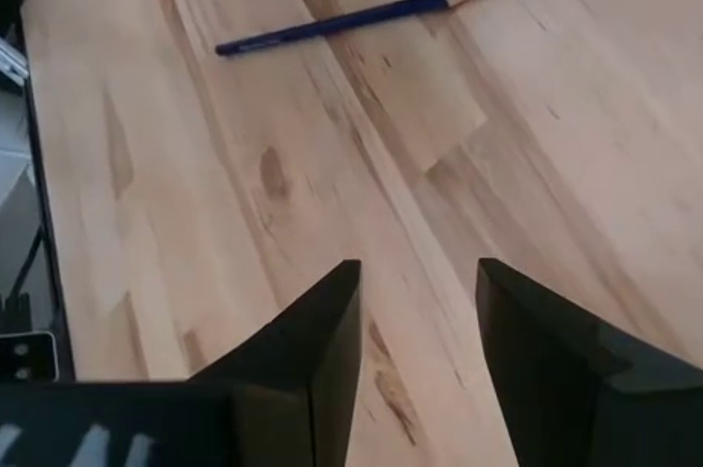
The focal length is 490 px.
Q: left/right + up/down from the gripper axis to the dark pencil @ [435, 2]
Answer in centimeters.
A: Right 1.4 centimeters, up 5.9 centimeters
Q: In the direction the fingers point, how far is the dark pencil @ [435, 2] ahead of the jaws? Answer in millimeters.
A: 135 millimeters
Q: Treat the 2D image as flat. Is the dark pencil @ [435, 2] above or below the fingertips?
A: Above
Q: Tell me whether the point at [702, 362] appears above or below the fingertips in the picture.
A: Below
